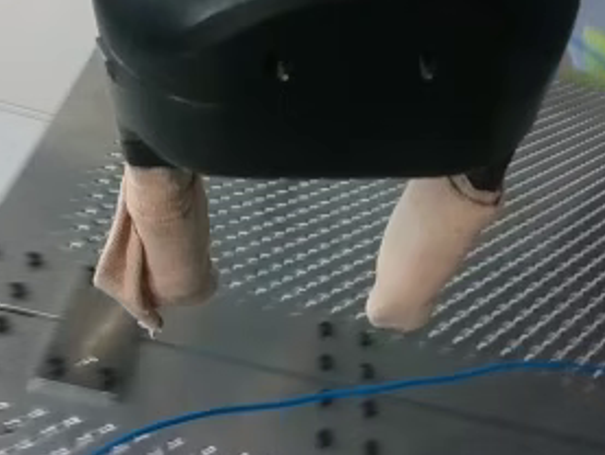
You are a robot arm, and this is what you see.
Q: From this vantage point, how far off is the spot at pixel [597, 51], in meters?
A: 1.138 meters.
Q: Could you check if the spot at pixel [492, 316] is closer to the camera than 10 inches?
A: No.
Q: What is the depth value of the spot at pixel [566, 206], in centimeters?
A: 74.6 centimeters.
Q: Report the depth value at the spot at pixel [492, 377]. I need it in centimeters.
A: 50.6 centimeters.
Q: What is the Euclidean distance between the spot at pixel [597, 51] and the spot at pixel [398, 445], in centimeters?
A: 93.0 centimeters.
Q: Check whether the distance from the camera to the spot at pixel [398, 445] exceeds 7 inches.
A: Yes.
